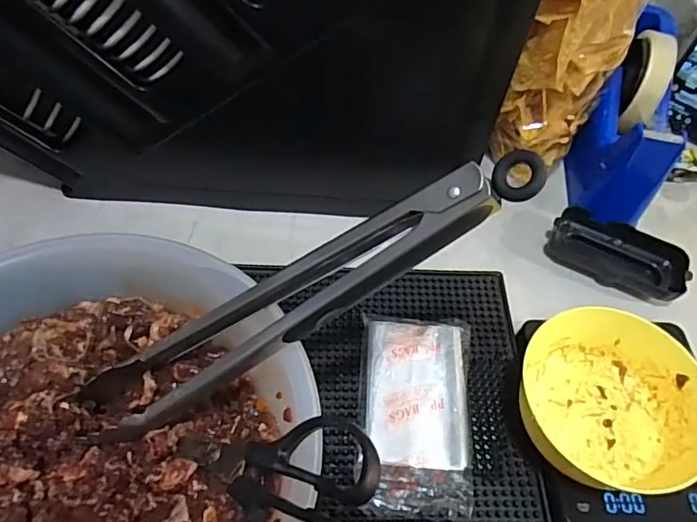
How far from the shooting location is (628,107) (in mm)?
461

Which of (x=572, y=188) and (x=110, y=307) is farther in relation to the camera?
(x=572, y=188)

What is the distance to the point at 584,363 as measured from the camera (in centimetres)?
38.5

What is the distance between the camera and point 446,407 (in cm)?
36.5

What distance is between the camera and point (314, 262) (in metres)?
0.26

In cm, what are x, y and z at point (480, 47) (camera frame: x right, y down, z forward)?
(8.1, -13.1, 32.4)

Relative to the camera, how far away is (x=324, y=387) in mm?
385

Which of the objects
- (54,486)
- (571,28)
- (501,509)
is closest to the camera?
(54,486)

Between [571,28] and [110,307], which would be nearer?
[110,307]

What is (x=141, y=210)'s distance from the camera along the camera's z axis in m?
0.47

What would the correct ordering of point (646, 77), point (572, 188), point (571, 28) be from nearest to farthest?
1. point (571, 28)
2. point (646, 77)
3. point (572, 188)

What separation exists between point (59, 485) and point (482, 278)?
335 millimetres

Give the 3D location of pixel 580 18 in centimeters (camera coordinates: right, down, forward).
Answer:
(16.5, -17.2, 37.6)

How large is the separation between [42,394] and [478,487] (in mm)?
278

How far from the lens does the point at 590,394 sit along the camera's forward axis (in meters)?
0.37

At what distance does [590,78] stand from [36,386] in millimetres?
456

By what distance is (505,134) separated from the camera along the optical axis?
1.606ft

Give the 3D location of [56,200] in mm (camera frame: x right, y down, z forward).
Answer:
(-254, -53, 462)

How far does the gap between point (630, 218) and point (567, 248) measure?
0.06 m

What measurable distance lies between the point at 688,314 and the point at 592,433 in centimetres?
16.3

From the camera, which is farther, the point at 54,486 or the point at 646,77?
the point at 646,77

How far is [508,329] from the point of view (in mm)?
421

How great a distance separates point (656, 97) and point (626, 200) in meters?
0.09
